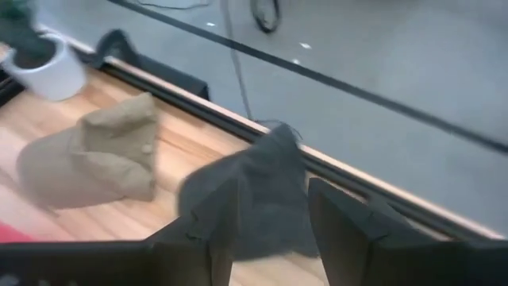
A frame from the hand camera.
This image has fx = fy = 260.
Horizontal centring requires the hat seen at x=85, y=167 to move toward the right.
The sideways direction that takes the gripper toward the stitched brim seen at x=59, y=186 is left.
